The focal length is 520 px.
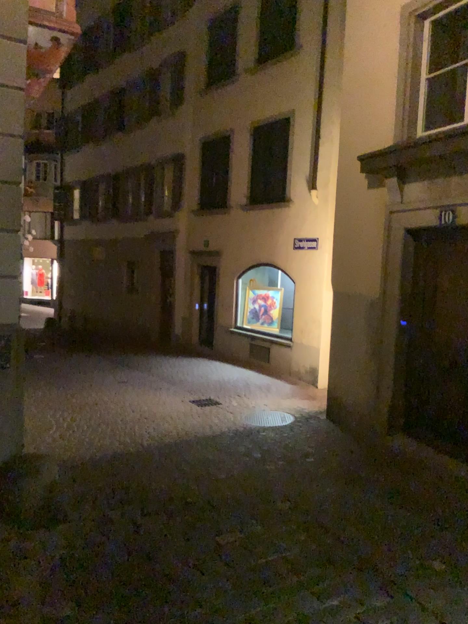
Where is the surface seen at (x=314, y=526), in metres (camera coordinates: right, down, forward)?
(0.56, 1.53, 3.60)

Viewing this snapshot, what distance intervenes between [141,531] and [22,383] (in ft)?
4.29

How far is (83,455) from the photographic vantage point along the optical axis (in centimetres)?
494

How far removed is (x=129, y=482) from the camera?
4.37 m

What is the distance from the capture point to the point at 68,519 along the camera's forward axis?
12.0 feet

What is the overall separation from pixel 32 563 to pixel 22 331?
1498mm

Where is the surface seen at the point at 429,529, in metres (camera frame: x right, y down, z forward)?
(1.36, 1.55, 3.62)

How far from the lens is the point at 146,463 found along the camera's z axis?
4809 millimetres

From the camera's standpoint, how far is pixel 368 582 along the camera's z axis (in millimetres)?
2934

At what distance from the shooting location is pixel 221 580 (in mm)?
2904

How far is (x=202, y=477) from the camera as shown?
177 inches

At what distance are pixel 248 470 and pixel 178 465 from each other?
65 cm

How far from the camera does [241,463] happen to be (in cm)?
486

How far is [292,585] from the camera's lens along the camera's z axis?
2.88 meters

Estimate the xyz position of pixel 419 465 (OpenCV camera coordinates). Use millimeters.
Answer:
(1720, 1482, 4816)
